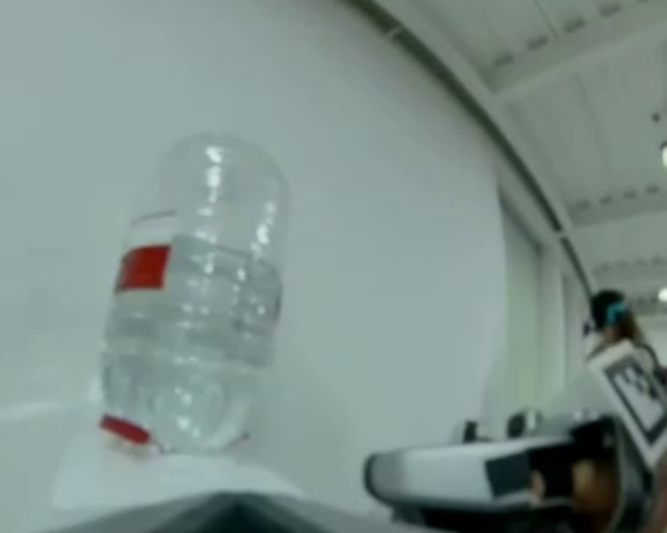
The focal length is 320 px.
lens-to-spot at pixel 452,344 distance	130 cm
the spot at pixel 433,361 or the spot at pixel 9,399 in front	the spot at pixel 9,399
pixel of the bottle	197,295
